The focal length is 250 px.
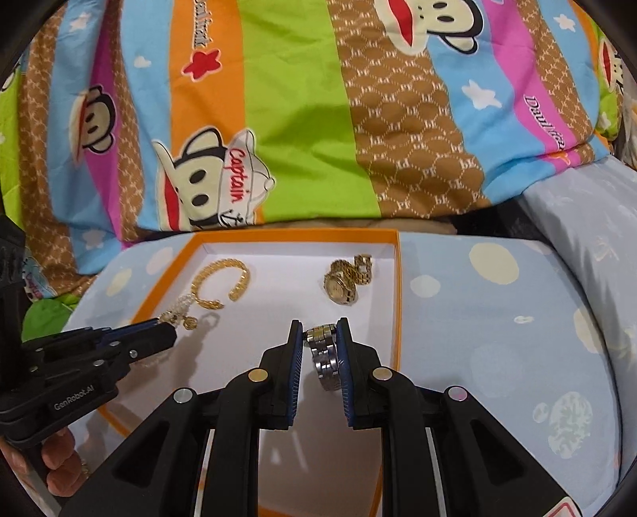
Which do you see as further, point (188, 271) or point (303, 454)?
point (188, 271)

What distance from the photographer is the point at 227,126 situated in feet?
0.986

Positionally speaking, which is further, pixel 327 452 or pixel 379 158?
pixel 379 158

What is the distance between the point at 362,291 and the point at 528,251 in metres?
0.178

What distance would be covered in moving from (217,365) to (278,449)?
0.077m

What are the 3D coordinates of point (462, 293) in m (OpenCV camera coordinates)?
(0.110, 0.020, 0.167)

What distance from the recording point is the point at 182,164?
0.305 meters

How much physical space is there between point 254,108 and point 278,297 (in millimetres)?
270

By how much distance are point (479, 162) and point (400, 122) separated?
4.40 inches

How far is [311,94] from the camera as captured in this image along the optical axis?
0.266 metres

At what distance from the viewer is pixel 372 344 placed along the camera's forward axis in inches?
6.09

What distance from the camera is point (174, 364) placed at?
0.163 metres

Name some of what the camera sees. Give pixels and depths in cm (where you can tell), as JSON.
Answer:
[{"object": "gold bangle", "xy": [220, 283]}, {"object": "silver watch", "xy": [325, 358], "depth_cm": 11.7}, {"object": "orange box", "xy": [396, 302]}, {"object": "gold watch", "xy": [347, 279], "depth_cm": 18.5}, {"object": "white pearl bracelet", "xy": [180, 313]}]

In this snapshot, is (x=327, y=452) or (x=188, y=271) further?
(x=188, y=271)

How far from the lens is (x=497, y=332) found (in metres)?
0.136

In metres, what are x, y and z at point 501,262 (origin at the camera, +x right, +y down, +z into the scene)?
(0.163, -0.004, 0.179)

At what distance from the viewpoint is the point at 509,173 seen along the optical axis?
8.23 inches

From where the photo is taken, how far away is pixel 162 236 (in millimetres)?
378
